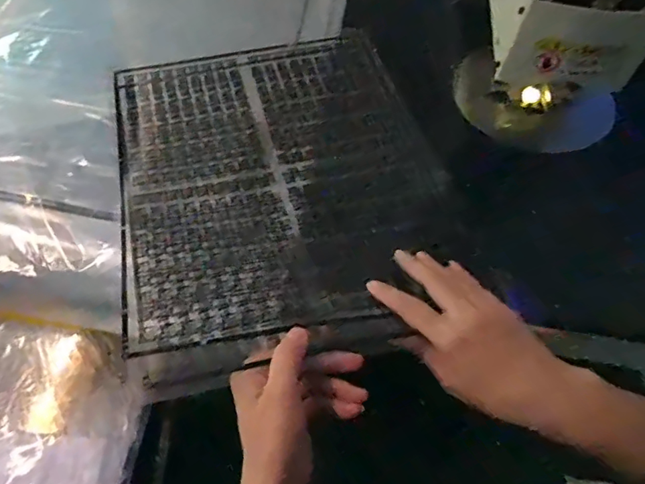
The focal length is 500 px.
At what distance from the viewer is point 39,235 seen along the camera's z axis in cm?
46.4

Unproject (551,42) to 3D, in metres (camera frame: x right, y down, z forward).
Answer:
(0.224, -0.198, 0.522)

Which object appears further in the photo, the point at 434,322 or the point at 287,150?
the point at 287,150

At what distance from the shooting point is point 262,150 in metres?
0.543

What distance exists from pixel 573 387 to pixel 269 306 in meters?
0.225

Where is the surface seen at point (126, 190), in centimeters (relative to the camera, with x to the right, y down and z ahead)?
(-20.4, -5.4, 49.3)

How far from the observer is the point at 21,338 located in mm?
754

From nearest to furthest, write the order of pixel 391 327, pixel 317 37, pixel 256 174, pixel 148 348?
pixel 148 348 → pixel 391 327 → pixel 256 174 → pixel 317 37

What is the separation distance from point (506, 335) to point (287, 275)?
177 millimetres

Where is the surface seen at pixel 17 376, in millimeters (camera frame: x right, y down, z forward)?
(-470, 208, 722)

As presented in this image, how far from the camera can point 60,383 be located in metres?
0.708

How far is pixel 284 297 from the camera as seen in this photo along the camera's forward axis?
16.36 inches

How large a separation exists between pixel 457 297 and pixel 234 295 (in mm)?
177

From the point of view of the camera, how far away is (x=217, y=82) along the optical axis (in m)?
0.595

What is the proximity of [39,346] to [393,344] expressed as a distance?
61.7cm

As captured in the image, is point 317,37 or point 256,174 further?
point 317,37

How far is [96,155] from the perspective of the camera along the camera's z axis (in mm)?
519

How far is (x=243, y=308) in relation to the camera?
1.318ft

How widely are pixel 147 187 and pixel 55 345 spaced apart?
1.316 ft

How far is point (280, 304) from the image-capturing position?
1.344 feet

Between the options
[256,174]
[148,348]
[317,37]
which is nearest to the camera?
[148,348]

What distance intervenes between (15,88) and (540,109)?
2.085ft

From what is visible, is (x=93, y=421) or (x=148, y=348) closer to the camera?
(x=148, y=348)
